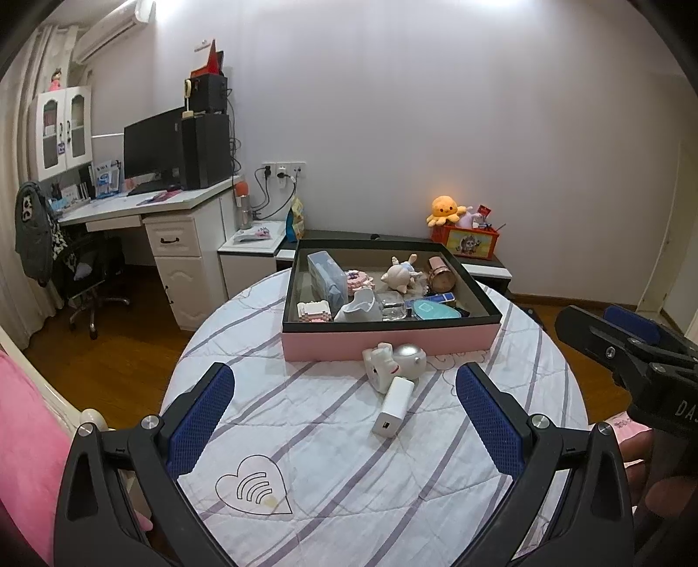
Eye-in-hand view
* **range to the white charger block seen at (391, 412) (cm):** 22.0
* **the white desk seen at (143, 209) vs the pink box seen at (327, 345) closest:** pink box
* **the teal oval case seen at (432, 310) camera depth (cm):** 34.8
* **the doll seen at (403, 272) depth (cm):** 42.9
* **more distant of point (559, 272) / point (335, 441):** point (559, 272)
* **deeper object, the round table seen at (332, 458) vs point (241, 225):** point (241, 225)
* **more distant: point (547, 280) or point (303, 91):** point (547, 280)
